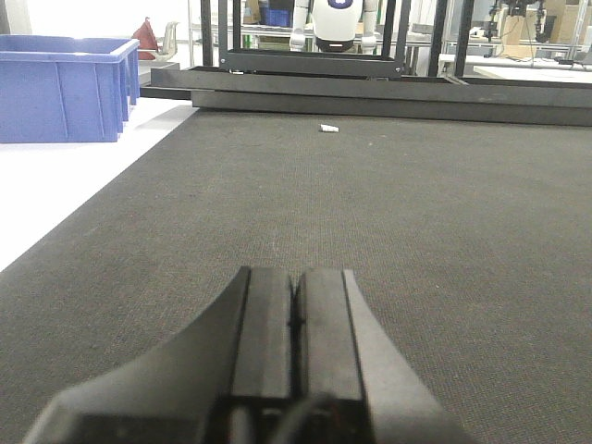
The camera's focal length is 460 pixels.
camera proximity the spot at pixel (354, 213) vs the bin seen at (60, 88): The spot at pixel (354, 213).
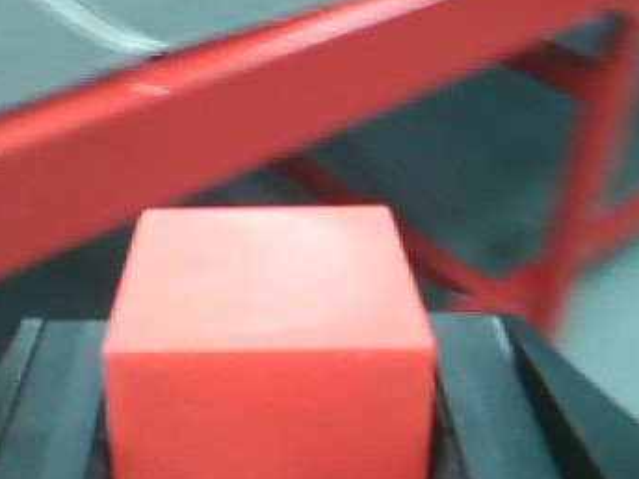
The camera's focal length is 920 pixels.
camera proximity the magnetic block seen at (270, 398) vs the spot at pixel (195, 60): The magnetic block seen at (270, 398).
